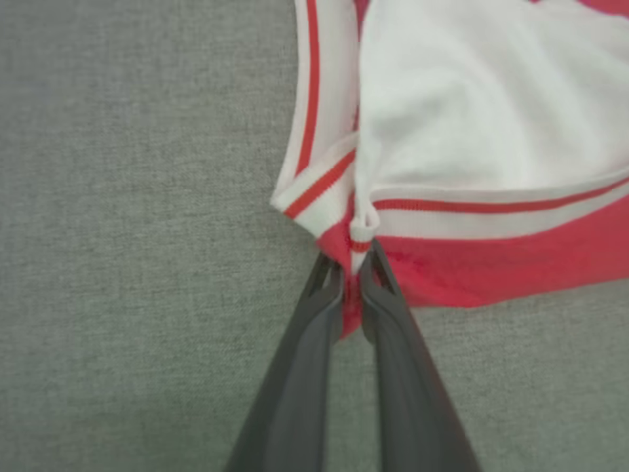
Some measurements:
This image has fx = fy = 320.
please estimate depth for the garment at (509, 131)
Tell me briefly.
Answer: The distance from the camera to the garment at (509, 131) is 10.7 centimetres.
The point at (49, 187) is how far from the camera? Tell me briefly.
Answer: The distance between the lens and the point at (49, 187) is 11.6 centimetres.
What is the distance between the camera and the point at (536, 235)? Tell me briefly.
Answer: The range from the camera to the point at (536, 235) is 10.5 centimetres.
